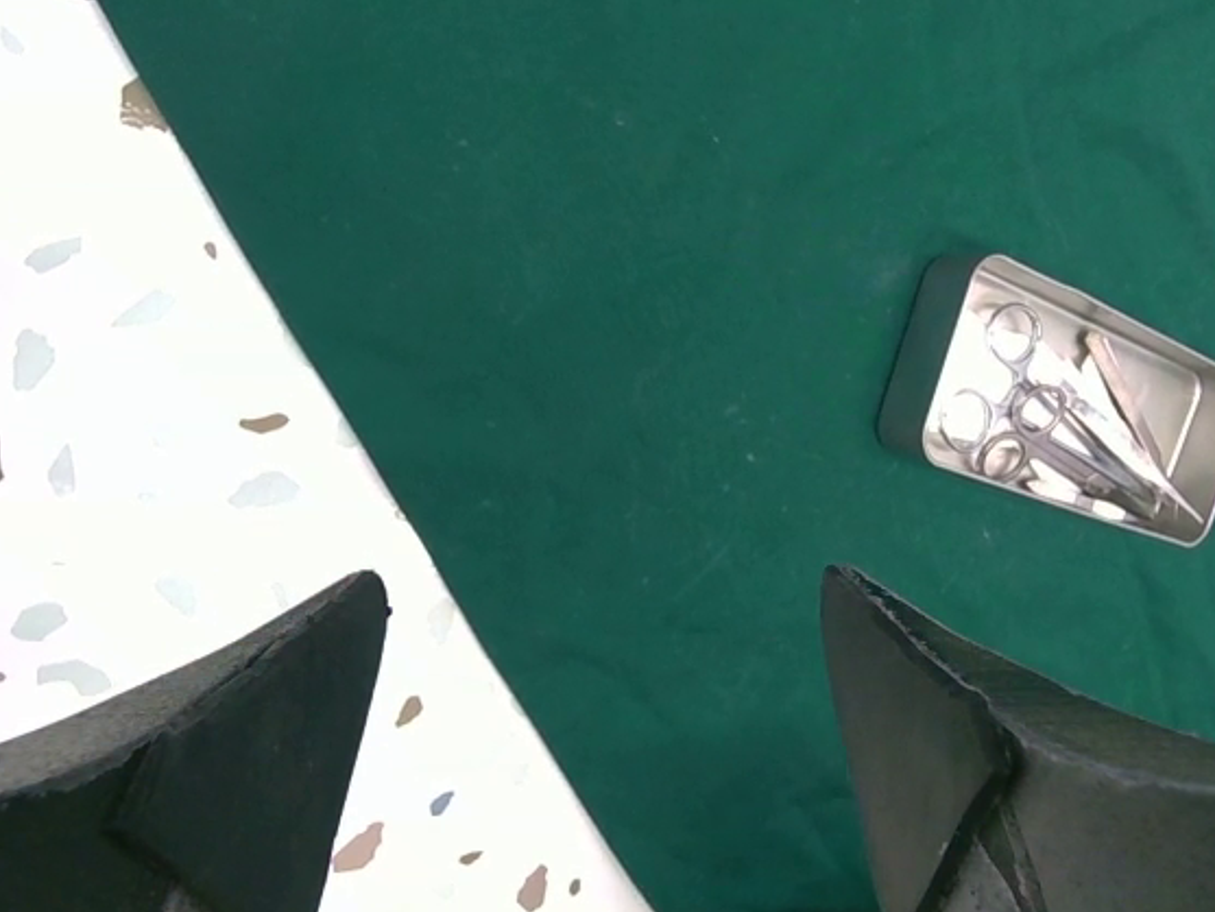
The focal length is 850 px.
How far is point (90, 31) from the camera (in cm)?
22.7
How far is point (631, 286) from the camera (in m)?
0.303
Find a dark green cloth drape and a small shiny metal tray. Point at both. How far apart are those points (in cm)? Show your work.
Dark green cloth drape: at (590, 190), depth ≈ 29.0 cm
Small shiny metal tray: at (1196, 404), depth ≈ 42.9 cm
Gap in the image plane ≈ 30.6 cm
Depth gap = 42.9 − 29.0 = 13.9 cm
Distance = √(gap in the image plane² + depth gap²) = √(30.6² + 13.9²) = 33.6 cm
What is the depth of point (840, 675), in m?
0.136
